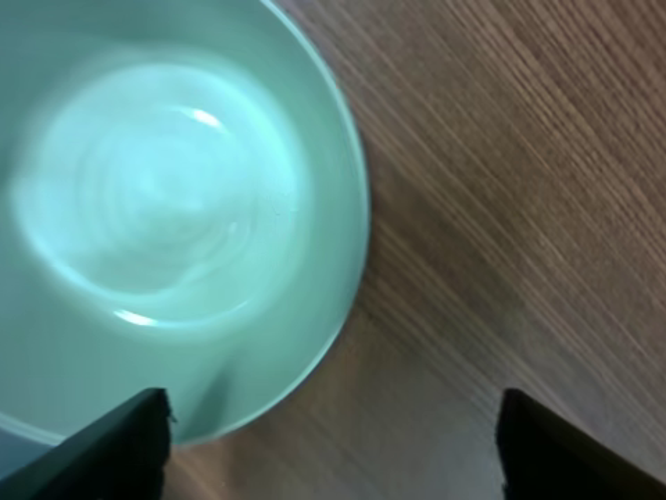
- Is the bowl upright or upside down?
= Upright
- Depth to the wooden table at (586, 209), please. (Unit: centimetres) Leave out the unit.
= 15.7
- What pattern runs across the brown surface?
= Streaky wood grain lines
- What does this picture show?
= A pale green bowl sits on a brown wood-grain surface, with two dark gripper fingers at the bottom edge.
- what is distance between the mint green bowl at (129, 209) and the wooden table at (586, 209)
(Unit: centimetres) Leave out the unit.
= 15.7
